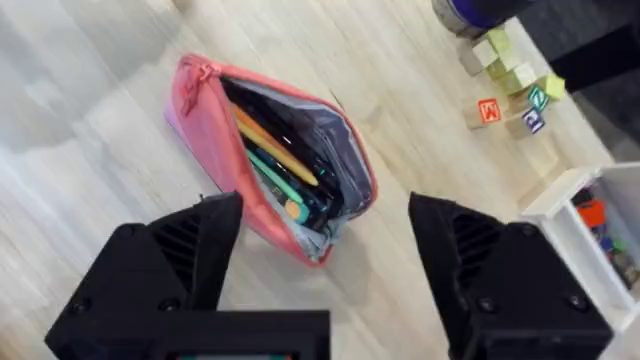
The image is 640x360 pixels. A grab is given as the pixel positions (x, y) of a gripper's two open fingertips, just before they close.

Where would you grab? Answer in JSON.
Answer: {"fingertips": [[474, 99], [479, 133]]}

